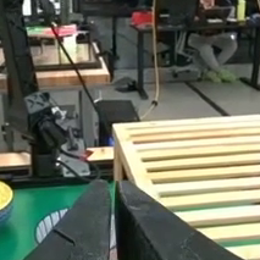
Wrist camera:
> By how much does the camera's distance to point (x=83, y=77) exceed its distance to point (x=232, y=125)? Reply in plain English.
Roughly 130.0 centimetres.
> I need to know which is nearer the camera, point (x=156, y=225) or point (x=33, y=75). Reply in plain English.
Closer: point (x=156, y=225)
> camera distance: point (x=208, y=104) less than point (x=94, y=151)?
No.
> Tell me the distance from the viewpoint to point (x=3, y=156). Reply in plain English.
88.5 centimetres, roughly.
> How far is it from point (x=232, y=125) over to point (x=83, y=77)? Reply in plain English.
Around 137.0 centimetres.
